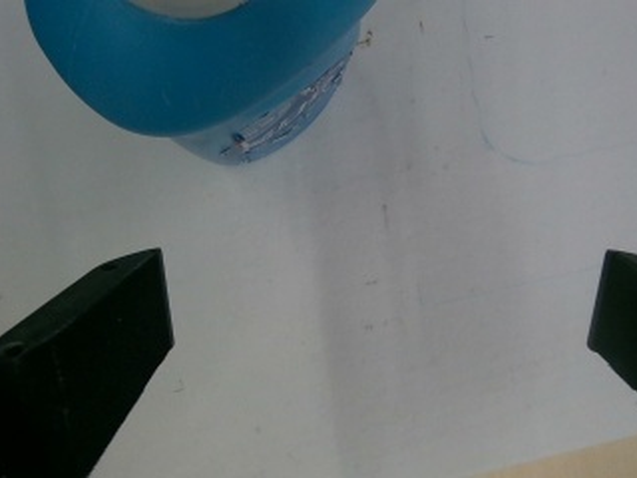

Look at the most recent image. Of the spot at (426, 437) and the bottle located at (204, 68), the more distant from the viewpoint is the spot at (426, 437).
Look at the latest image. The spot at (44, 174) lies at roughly 9.3 in from the camera.
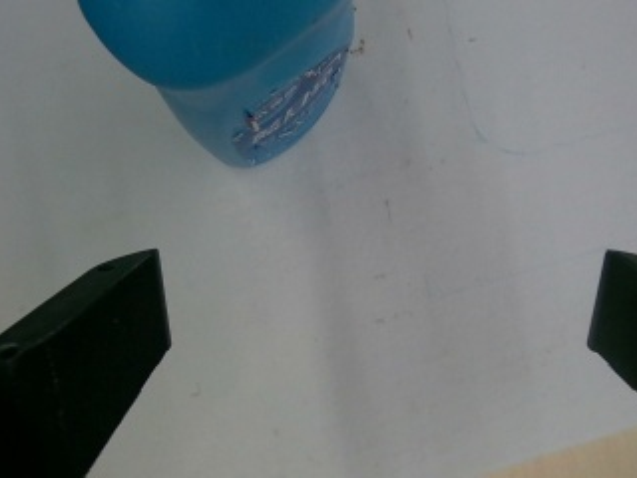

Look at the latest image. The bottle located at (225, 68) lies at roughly 3.8 in from the camera.
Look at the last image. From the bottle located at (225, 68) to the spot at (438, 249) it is 7.8 in.
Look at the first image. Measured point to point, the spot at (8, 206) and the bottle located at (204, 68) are 8.5 in apart.
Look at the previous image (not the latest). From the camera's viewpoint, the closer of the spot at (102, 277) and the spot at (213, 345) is the spot at (102, 277).
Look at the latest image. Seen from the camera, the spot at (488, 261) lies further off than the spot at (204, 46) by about 6.8 in.
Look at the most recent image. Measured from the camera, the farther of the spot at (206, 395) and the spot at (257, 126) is the spot at (206, 395).
